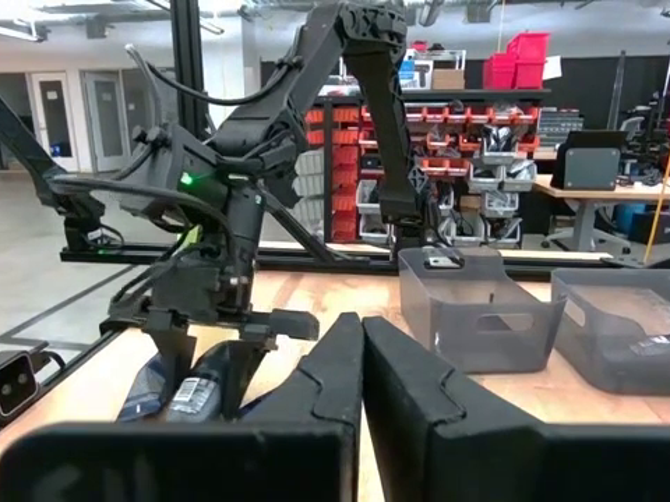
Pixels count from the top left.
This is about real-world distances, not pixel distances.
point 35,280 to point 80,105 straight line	2.39m.
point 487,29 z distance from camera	4.33m.
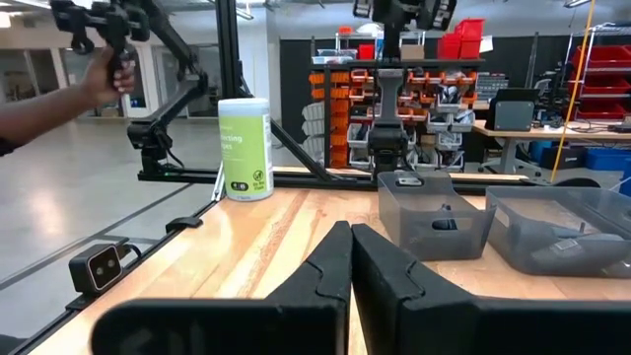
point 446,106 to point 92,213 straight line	2.88m.
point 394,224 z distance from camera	0.49m.
